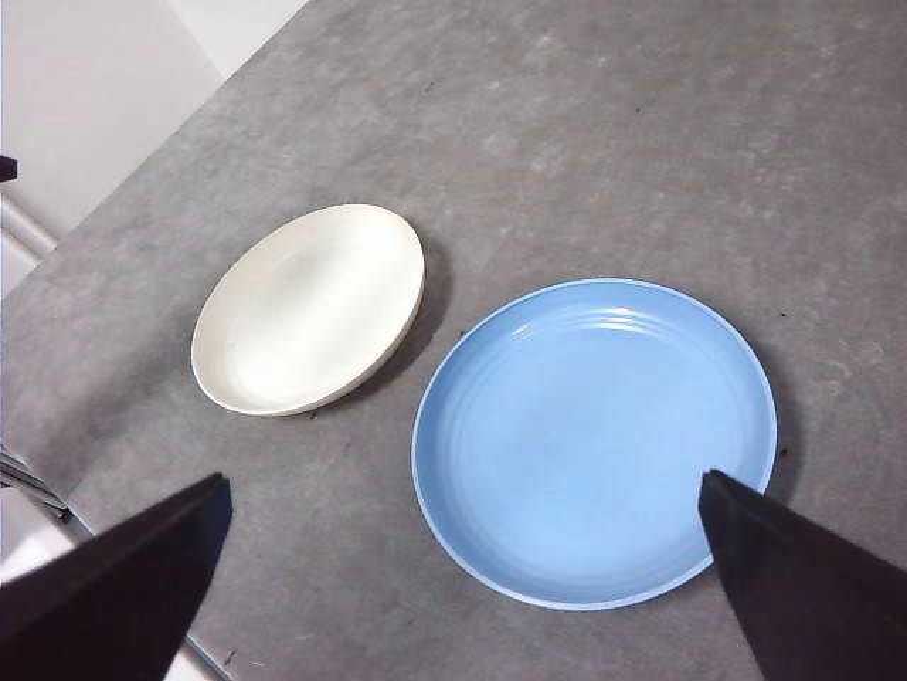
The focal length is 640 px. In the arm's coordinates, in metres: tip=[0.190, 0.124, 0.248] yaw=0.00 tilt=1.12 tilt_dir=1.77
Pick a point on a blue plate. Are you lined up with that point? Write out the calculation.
Blue plate: at (574, 419)
Spot straight below the gripper: below the image
Error right in the image ≈ -0.017 m
Error up in the image ≈ 0.151 m
Image right, in the arm's axes = (cos(yaw), sin(yaw)) = (cos(0.00), sin(0.00)) = (1.000, 0.000)
Image up, in the arm's axes = (-sin(yaw), cos(yaw)) = (0.000, 1.000)
Move = error right · image right + error up · image up = -0.017 · (1.000, 0.000) + 0.151 · (0.000, 1.000) = (-0.017, 0.151) m
Goal = tip + move = (0.190, 0.124) + (-0.017, 0.151) = (0.173, 0.275) m
Distance to move = √((-0.017)² + 0.151²) = 0.152 m
Lined up (within 0.02 m)? 0.152 ≥ 0.02, so no
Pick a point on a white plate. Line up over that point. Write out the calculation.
White plate: at (316, 305)
Spot straight below the gripper: below the image
Error right in the image ≈ -0.212 m
Error up in the image ≈ 0.300 m
Image right, in the arm's axes = (cos(yaw), sin(yaw)) = (cos(0.00), sin(0.00)) = (1.000, 0.000)
Image up, in the arm's axes = (-sin(yaw), cos(yaw)) = (0.000, 1.000)
Move = error right · image right + error up · image up = -0.212 · (1.000, 0.000) + 0.300 · (0.000, 1.000) = (-0.212, 0.300) m
Goal = tip + move = (0.190, 0.124) + (-0.212, 0.300) = (-0.022, 0.424) m
Distance to move = √((-0.212)² + 0.300²) = 0.367 m
Lined up to begin with (within 0.02 m)? 0.367 ≥ 0.02, so no
